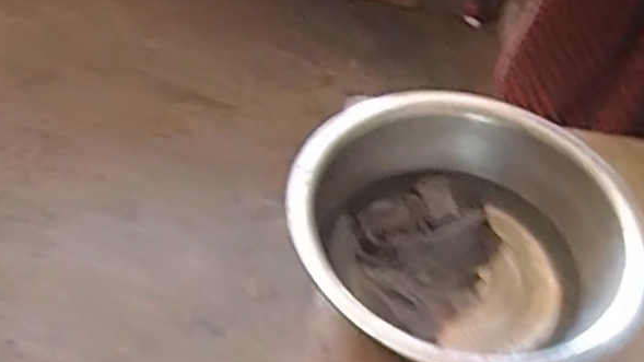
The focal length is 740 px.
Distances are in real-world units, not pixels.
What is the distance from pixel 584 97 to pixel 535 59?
0.078 metres

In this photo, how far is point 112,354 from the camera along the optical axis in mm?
1460

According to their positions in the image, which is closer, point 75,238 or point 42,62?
point 75,238

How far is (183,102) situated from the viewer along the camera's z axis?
199.3 centimetres

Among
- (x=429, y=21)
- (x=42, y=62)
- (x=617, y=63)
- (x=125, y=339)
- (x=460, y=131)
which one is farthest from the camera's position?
(x=429, y=21)

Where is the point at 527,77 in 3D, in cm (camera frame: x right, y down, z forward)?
(26.3, -13.3, 93.2)

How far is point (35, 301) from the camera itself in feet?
4.965

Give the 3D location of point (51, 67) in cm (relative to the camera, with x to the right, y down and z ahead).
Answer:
(-71.9, -30.3, 198.5)

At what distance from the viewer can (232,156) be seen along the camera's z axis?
6.112ft

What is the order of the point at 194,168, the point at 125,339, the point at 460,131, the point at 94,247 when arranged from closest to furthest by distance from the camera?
the point at 460,131 < the point at 125,339 < the point at 94,247 < the point at 194,168

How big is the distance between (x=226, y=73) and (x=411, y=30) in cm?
61.2

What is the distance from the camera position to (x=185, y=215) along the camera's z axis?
171.6 centimetres

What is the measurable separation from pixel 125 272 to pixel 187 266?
13.1cm

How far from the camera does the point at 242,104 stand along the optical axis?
1.996 metres

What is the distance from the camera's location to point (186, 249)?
166.0 centimetres

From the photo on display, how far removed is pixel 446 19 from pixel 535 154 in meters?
1.679

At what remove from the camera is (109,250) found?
1.636 meters

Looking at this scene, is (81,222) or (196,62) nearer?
(81,222)

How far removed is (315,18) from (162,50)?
477mm

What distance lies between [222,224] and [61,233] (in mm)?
351

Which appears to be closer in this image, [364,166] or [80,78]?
[364,166]

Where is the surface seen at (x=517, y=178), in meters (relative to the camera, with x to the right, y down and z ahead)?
(0.181, -0.002, 0.676)

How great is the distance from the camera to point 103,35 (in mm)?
2150
